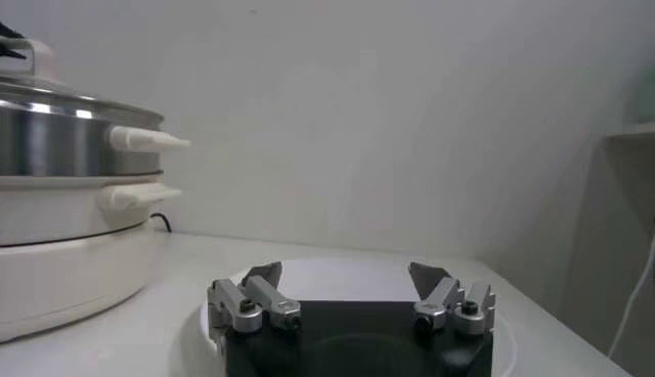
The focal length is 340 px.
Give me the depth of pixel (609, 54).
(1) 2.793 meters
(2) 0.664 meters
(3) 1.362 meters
(2)

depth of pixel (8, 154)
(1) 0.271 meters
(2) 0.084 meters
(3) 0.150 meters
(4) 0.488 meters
(1)

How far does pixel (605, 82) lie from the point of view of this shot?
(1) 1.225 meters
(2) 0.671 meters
(2)

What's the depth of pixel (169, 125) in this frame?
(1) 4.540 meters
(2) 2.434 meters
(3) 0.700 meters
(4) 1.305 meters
(3)

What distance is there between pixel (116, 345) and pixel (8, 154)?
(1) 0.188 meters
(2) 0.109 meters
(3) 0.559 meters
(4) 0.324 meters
(1)

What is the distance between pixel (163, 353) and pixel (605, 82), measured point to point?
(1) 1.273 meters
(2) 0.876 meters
(2)

